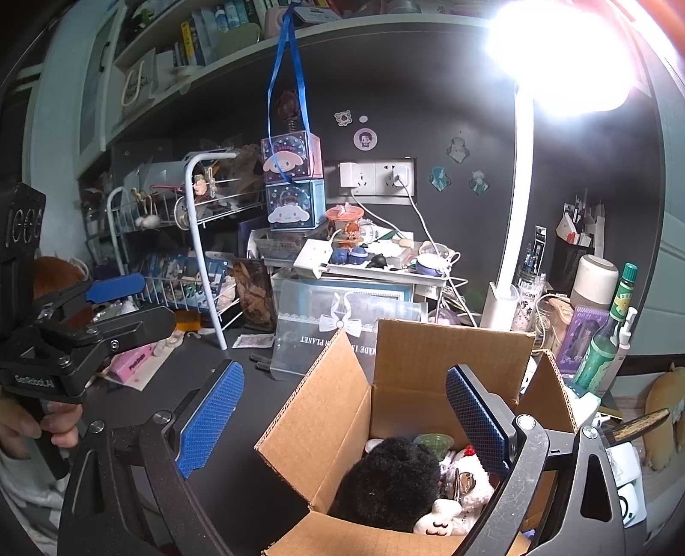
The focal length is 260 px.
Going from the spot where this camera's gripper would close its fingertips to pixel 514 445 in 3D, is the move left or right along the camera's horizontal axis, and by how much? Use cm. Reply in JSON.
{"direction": "right", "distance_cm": 4.9}

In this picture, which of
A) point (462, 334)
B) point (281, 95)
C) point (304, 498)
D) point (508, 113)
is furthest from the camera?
point (281, 95)

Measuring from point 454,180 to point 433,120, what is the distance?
12.9 centimetres

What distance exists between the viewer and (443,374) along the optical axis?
20.9cm

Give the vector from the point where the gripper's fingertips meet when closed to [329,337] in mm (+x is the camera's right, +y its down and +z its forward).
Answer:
(-20, 33, 267)

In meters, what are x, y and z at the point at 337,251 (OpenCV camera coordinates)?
(-0.008, -0.065, 0.432)

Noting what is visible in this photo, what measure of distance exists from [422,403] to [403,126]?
1.595 feet

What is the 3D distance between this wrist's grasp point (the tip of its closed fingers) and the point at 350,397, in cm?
9.4

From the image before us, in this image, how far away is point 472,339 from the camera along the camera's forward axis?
0.645 ft

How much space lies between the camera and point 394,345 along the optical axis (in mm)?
216

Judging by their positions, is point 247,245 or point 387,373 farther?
point 247,245

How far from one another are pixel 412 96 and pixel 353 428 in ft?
1.825

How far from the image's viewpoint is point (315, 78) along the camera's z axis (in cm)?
39.0

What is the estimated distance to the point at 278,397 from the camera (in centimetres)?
37.0

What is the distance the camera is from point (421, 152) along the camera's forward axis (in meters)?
0.454

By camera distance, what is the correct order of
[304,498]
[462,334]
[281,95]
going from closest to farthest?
[304,498], [462,334], [281,95]

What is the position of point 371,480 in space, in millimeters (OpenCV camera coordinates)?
(24, 155, 176)

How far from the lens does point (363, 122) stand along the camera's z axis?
459mm

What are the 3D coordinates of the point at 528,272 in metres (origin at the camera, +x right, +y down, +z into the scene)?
(0.354, -0.035, 0.408)

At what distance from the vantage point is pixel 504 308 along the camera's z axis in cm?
35.6

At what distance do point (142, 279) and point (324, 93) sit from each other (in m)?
0.511

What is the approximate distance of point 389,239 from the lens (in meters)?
0.498

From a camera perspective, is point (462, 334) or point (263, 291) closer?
point (462, 334)

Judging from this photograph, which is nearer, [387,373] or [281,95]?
[387,373]

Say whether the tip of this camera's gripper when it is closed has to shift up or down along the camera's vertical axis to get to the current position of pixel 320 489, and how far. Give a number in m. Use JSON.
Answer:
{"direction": "down", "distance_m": 0.102}

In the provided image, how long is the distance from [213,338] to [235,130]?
497 millimetres

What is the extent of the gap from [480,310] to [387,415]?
38.8cm
